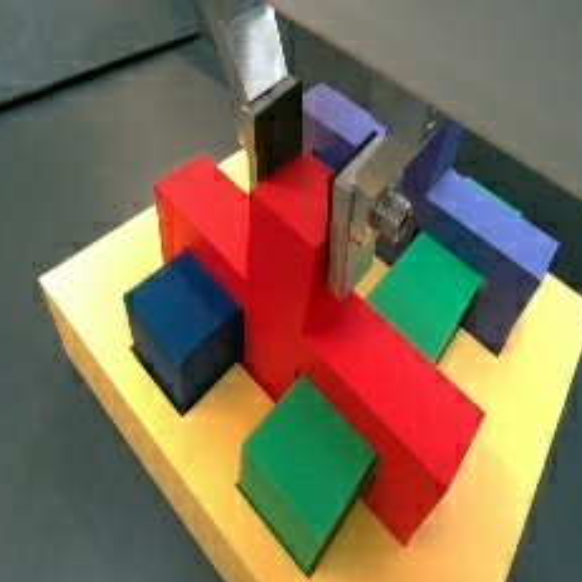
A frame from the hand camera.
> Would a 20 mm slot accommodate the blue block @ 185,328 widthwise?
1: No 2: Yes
1
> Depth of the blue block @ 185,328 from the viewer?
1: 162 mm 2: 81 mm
1
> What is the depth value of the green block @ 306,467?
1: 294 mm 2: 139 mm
2
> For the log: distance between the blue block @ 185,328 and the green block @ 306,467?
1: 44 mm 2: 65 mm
2
